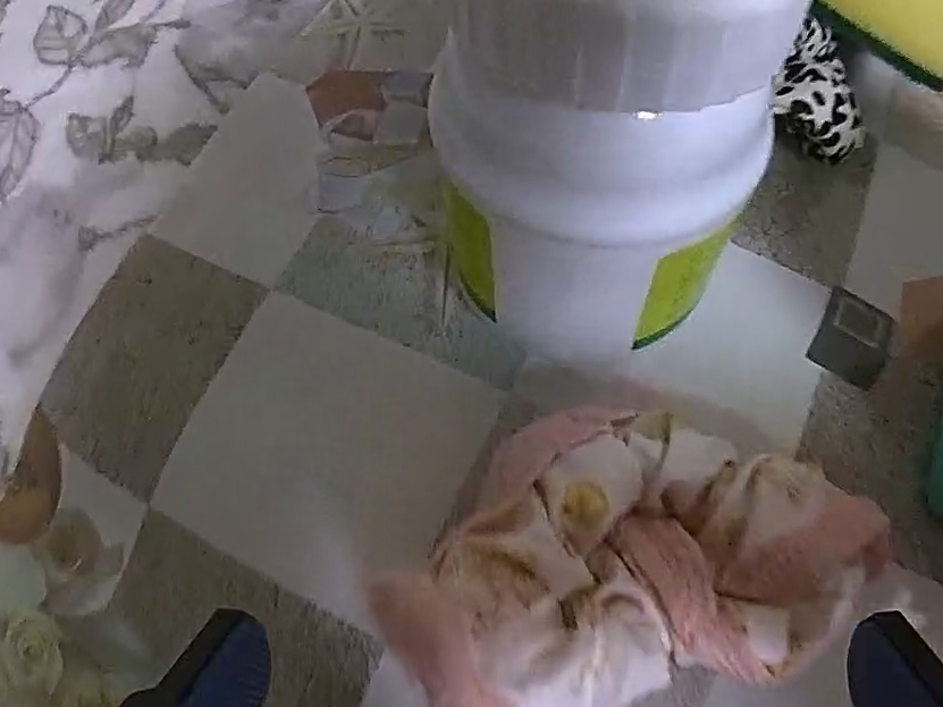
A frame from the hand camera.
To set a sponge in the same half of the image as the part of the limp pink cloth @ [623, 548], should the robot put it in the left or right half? right
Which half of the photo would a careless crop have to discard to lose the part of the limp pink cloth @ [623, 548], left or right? right
